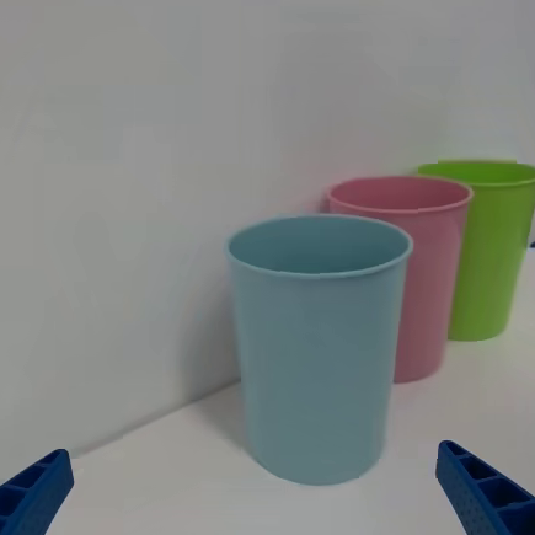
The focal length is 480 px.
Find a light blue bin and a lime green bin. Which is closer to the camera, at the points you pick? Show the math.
Light blue bin: at (315, 359), depth: about 39.4 cm
Lime green bin: at (487, 246), depth: about 60.8 cm
Compare the depths: 39.4 < 60.8
Closer to the camera: light blue bin
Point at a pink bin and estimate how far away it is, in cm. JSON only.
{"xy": [423, 272], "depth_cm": 53.3}
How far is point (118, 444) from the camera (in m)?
0.535
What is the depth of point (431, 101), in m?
0.671
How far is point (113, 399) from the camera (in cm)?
53.1
